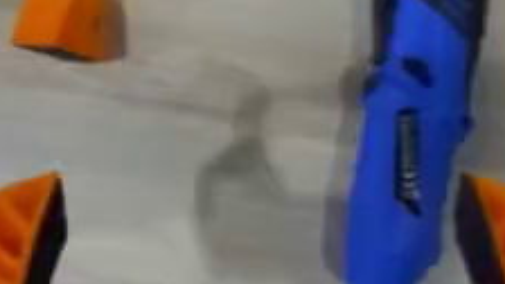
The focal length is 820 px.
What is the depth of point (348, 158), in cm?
42.8
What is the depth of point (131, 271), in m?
0.436
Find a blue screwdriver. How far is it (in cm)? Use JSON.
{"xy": [431, 12], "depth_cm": 38.5}
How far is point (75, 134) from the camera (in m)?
0.432
